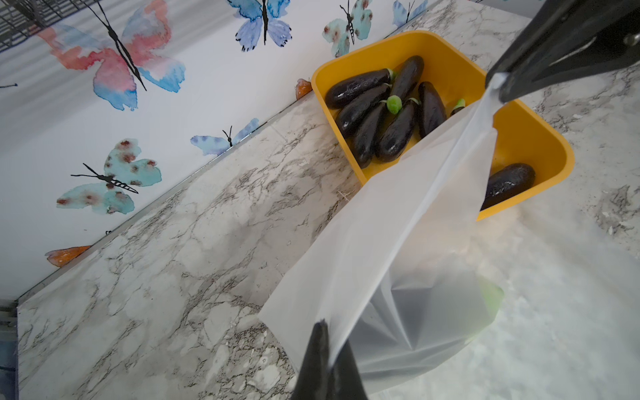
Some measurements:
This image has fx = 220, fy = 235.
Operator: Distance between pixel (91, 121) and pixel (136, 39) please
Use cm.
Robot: 12.7 cm
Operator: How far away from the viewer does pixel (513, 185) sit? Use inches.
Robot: 11.6 in
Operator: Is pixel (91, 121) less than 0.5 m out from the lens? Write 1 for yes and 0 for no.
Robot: 1
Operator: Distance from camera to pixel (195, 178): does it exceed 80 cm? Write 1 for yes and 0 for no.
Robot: 0
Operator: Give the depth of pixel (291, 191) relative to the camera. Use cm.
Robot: 38.7 cm
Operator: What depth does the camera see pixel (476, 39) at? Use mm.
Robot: 500 mm
